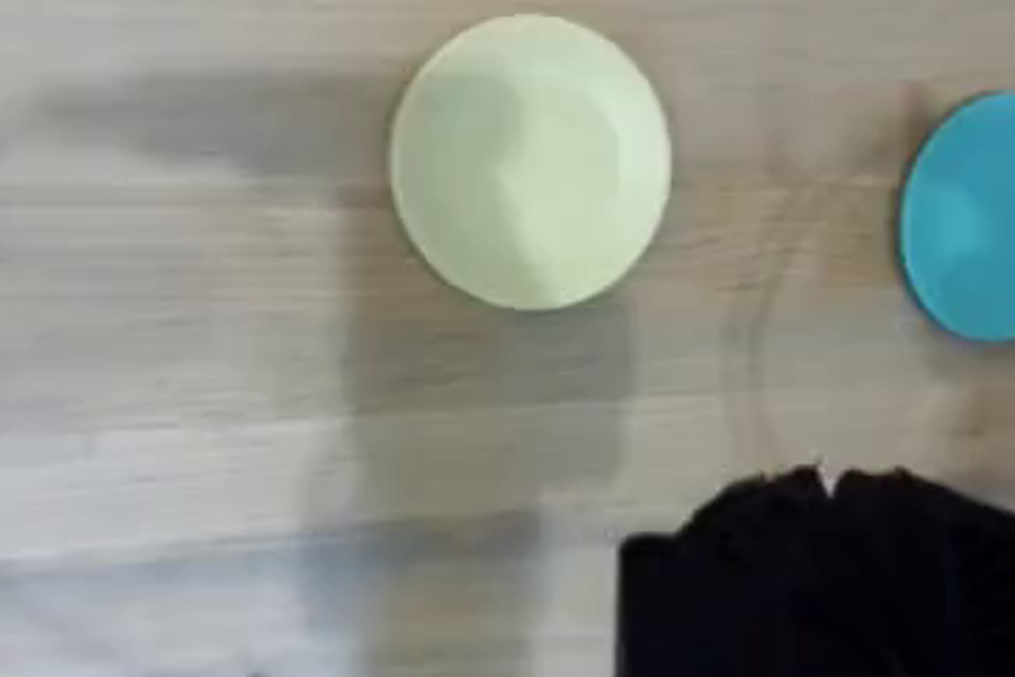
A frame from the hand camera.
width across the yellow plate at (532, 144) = 11.3 centimeters
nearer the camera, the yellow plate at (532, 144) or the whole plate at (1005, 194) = the yellow plate
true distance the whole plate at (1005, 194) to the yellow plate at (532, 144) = 22.9 centimeters
